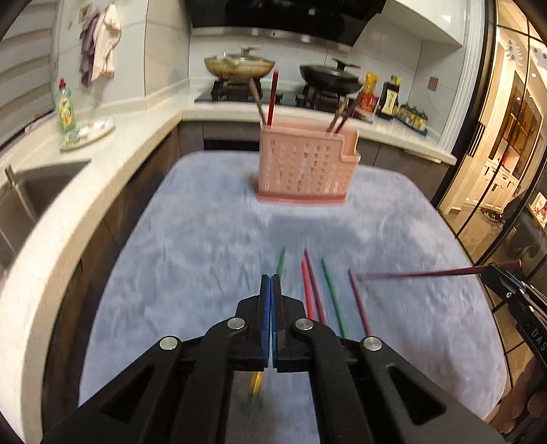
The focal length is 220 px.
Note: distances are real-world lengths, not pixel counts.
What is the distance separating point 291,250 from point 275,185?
12.8 cm

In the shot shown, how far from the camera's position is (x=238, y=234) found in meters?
0.344

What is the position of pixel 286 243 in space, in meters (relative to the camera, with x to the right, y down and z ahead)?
(0.021, 0.034, 0.341)

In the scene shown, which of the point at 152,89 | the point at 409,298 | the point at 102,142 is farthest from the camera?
the point at 152,89

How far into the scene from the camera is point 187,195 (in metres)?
0.402

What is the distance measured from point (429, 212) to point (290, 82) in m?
1.055

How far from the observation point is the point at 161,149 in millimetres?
534

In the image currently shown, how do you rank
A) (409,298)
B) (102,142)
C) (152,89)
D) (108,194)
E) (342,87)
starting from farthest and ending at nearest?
(342,87) → (152,89) → (102,142) → (108,194) → (409,298)

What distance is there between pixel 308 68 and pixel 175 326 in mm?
1022

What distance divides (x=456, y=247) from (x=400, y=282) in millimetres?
240

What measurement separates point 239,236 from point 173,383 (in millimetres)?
295

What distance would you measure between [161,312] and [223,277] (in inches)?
3.81

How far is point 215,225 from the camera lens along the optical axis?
13.84 inches

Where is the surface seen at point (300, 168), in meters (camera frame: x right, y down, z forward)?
(0.048, -0.093, 0.373)

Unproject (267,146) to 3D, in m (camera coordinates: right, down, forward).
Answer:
(-0.009, -0.123, 0.341)

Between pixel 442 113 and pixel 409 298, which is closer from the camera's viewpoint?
pixel 409 298

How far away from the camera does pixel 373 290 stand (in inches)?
11.31

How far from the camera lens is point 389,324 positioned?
0.247m

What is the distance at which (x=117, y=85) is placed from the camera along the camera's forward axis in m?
0.525

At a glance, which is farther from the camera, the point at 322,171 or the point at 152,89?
the point at 152,89

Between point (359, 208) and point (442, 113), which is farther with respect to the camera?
point (442, 113)

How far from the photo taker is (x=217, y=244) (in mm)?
324

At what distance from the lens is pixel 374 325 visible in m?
0.246
